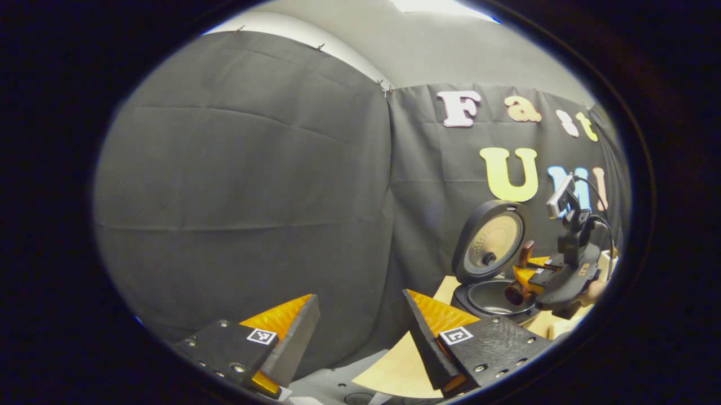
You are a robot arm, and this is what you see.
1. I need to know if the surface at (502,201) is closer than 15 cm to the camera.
No
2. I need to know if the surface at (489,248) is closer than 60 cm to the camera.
Yes
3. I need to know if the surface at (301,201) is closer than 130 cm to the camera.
Yes
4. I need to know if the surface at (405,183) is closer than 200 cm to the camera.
Yes
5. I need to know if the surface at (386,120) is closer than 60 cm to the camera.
No
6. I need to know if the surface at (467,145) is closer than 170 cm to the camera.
Yes
